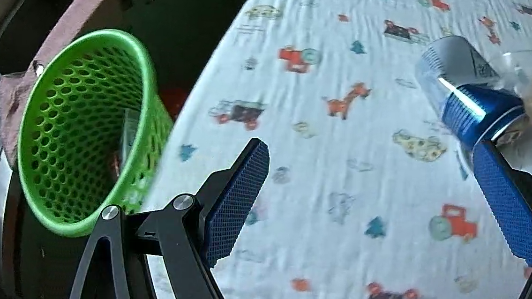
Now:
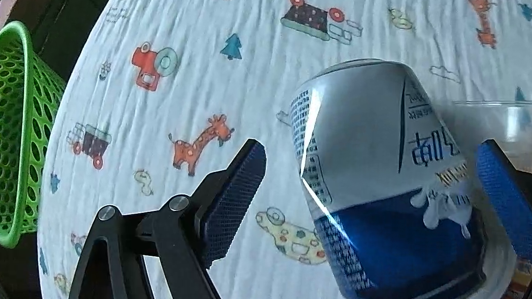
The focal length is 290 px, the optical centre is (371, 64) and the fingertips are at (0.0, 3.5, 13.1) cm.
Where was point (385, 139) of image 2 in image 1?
[468, 65]
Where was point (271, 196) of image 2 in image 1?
[400, 123]
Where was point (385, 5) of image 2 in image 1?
[438, 26]
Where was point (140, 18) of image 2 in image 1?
[277, 31]
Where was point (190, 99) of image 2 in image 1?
[336, 76]
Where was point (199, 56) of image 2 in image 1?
[336, 53]
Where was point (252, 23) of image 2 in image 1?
[366, 35]
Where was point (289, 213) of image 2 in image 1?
[413, 130]
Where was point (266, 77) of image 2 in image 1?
[383, 62]
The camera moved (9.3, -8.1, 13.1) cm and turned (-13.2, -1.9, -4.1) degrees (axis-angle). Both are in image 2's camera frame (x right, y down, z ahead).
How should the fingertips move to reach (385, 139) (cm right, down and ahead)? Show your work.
Same point in image 1: (468, 65)
Lens distortion: small
With the camera's turn undone = (468, 65) rotated by (13.2, 1.9, 4.1) degrees = (483, 4)
Disparity in y = 4 - 139 = -135 px
Pixels from centre = 4 - 64 = -60 px
Depth = (focal length · move down - pixels from centre · move ahead) / disparity = (290 · (-8.1) - (-60) · 13.1) / (-135) = (-2349 - (-786)) / (-135) = -1563 / (-135) = 11.6 cm
Right of the camera = (x - centre x) · depth / focal length = (385 - 371) · 11.6 / 290 = 0.6 cm
Down from the camera = (y - centre y) · depth / focal length = (139 - 64) · 11.6 / 290 = 3.0 cm
Offset = (right, down, depth) - fingertips = (0.6, 3.0, 11.6) - (0.0, 3.5, 13.1) = (0.6, -0.5, -1.5) cm
Would closing now pinch that exact spot? yes
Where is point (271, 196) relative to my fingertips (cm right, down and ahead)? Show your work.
Same point in image 1: (400, 123)
Lens distortion: too large to triangulate
Depth ≈ 14.7 cm
Right of the camera ≈ -5.8 cm
Down from the camera ≈ 7.6 cm
Offset = (right, down, depth) - fingertips = (-5.8, 7.6, 14.7) - (0.0, 3.5, 13.1) = (-5.8, 4.1, 1.6) cm
Would closing now pinch that exact spot? no
